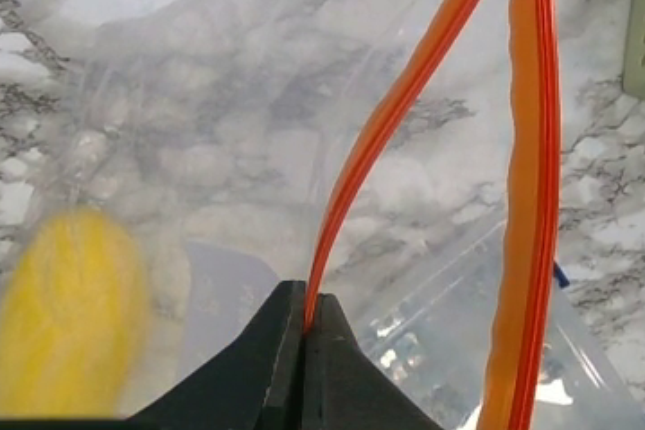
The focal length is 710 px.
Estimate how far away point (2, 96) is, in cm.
34.9
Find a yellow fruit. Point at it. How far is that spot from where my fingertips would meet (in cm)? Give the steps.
Where the fingertips would meet: at (303, 309), depth ≈ 14.9 cm
Yellow fruit: at (70, 330), depth ≈ 29.8 cm
Forward = object depth - fingertip depth = 29.8 - 14.9 = 14.9 cm
Right of the fingertips ≈ -10.5 cm
Down from the fingertips ≈ 2.8 cm
Straight-line distance = √(forward² + right² + down²) = √(14.9² + (-10.5)² + 2.8²) = 18.4 cm
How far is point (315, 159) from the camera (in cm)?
39.1
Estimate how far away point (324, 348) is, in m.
0.11
